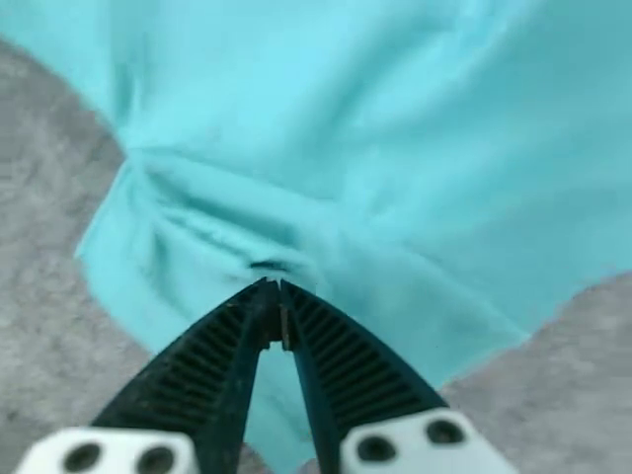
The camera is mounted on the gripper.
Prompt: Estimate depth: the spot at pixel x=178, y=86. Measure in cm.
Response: 11.7 cm.

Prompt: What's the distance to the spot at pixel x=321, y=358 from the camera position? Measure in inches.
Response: 3.8 in or so.

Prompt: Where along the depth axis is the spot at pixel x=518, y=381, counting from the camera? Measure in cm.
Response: The depth is 17.4 cm.

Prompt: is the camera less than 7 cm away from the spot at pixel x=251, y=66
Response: no

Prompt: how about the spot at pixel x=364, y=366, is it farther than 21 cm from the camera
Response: no

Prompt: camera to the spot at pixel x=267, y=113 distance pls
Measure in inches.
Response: The spot at pixel x=267, y=113 sits about 4.8 in away.

